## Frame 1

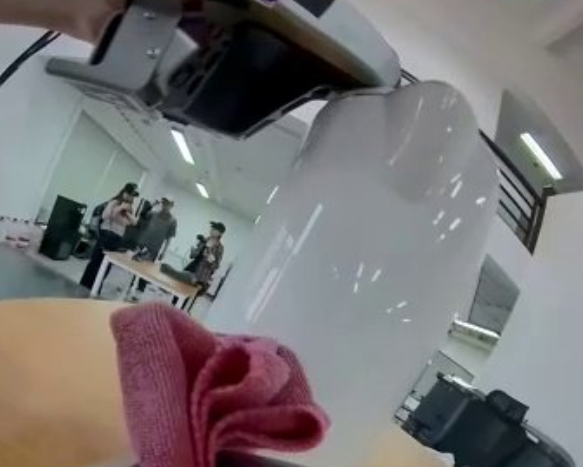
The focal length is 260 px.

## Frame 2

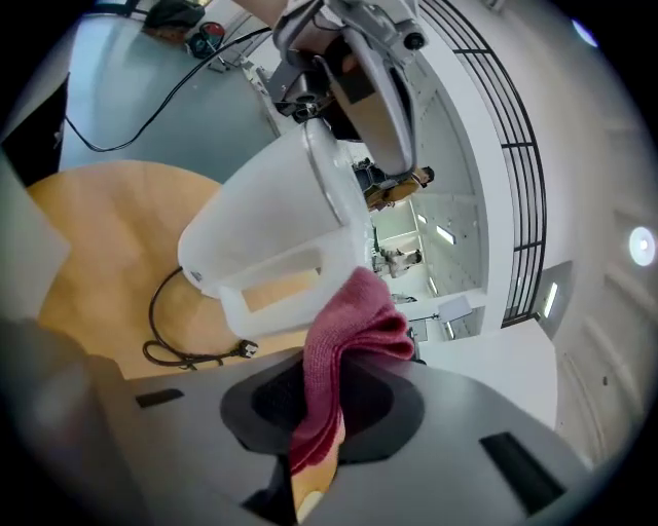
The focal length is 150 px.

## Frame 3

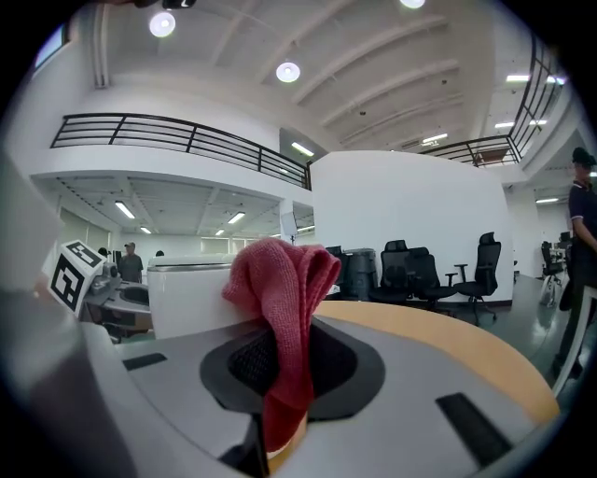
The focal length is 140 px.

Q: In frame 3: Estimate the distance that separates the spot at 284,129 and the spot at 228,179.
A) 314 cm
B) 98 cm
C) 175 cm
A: A
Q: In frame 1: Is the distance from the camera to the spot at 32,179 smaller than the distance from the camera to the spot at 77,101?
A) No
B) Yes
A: B
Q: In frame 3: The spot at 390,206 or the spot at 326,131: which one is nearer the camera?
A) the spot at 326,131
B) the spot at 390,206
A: B
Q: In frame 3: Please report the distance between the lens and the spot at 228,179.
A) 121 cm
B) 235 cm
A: B
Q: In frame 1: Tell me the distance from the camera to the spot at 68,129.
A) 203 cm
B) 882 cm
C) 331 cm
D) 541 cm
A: C
